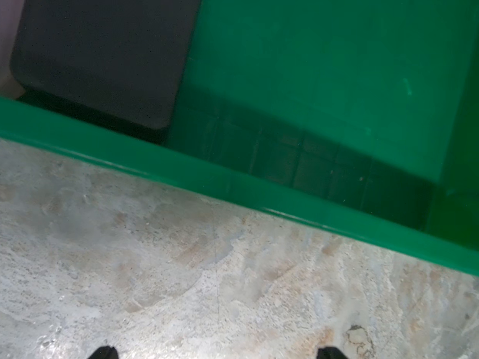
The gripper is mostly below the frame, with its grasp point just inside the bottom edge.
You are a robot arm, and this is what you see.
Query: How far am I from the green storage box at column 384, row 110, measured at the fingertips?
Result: Something like 179 millimeters.
